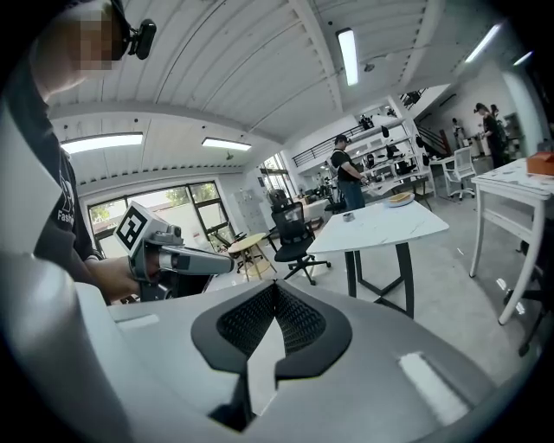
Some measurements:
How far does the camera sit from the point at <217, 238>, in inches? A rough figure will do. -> 103 in
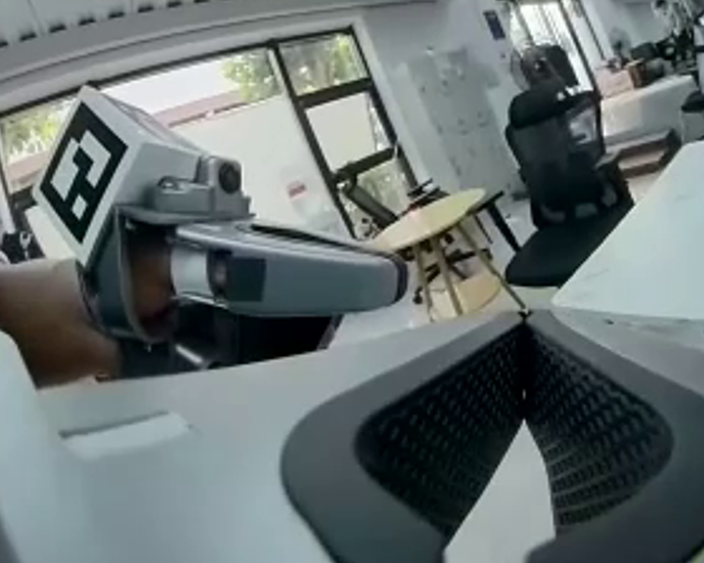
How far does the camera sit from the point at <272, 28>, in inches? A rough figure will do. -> 131 in
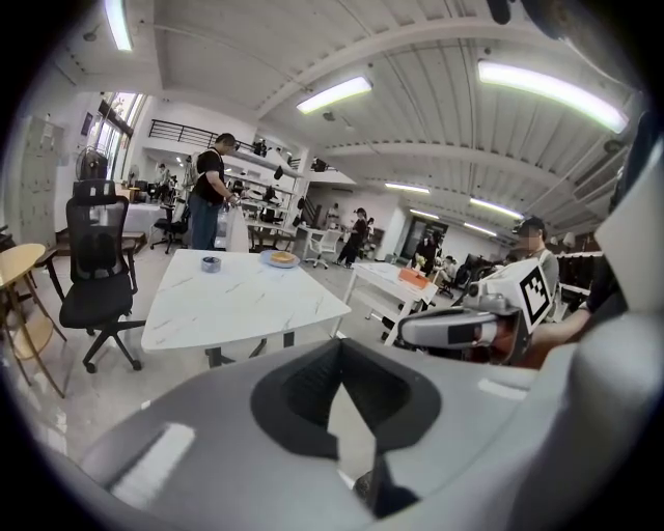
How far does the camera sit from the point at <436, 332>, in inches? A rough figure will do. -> 5 in
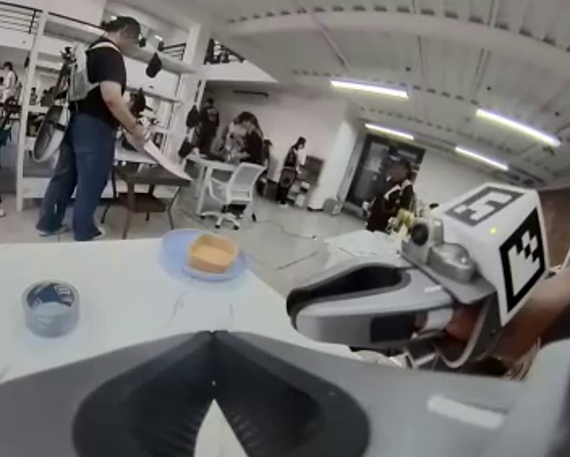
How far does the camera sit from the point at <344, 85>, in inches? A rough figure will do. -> 145 in
